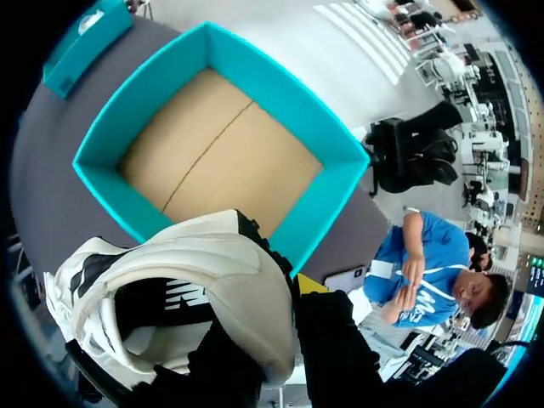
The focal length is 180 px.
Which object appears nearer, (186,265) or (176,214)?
(186,265)

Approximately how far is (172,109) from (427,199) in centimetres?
273.3

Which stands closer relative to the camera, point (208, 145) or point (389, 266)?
point (208, 145)

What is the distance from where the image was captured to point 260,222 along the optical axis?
0.353 metres

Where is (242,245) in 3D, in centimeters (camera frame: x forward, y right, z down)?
(9.5, -2.3, 2.0)

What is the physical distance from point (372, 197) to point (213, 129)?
4.778 feet

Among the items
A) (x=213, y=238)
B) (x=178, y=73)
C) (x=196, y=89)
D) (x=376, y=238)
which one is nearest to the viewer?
(x=213, y=238)

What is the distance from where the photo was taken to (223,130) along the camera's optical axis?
12.03 inches

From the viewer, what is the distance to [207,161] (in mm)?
304

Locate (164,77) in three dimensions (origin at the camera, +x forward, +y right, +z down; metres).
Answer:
(0.187, -0.203, -0.221)

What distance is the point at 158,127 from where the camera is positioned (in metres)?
0.257

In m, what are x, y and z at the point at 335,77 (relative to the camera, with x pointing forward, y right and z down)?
(0.702, 0.256, -0.664)

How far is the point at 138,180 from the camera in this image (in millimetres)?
257

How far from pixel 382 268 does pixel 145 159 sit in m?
0.867

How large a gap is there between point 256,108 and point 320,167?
187mm

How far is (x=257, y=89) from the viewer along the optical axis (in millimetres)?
272

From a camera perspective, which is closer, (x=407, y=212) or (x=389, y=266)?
(x=389, y=266)

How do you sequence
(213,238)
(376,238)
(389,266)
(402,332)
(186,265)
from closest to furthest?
(186,265) < (213,238) < (376,238) < (389,266) < (402,332)

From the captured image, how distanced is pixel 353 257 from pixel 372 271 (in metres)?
0.331

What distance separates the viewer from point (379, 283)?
0.688 metres

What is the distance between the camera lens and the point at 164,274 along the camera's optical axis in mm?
71

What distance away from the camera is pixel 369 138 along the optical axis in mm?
1025

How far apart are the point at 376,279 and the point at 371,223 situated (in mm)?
398
